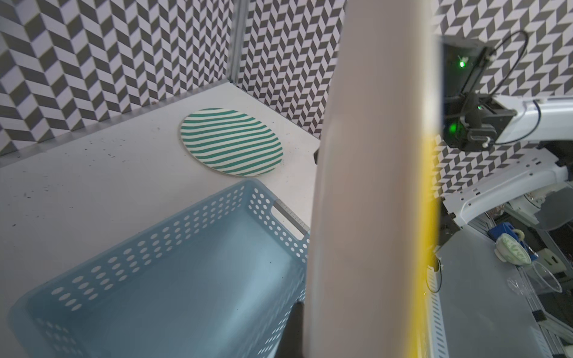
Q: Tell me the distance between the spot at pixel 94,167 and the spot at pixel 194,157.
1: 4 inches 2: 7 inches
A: 2
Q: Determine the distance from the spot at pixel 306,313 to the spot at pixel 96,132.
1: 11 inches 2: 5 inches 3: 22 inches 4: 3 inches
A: 3
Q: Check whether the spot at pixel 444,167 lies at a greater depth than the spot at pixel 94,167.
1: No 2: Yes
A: 2
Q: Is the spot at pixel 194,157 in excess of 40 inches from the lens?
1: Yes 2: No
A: 2
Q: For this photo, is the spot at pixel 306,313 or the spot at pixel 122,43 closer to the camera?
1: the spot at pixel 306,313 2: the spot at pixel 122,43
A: 1
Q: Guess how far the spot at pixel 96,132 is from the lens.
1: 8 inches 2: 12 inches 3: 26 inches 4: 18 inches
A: 4
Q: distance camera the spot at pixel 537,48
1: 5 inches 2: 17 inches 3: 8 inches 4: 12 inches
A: 2
